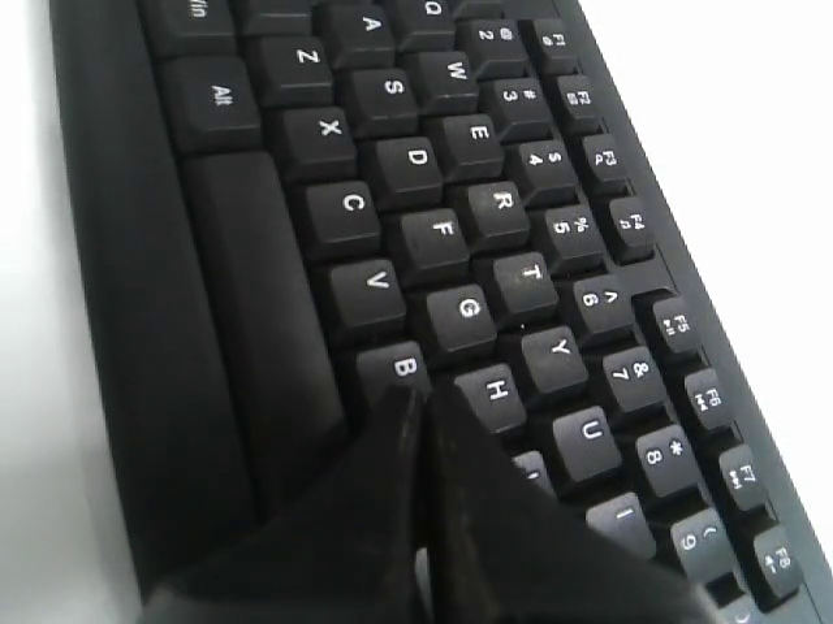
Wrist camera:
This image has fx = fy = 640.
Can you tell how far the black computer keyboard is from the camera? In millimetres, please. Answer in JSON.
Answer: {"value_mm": 136}
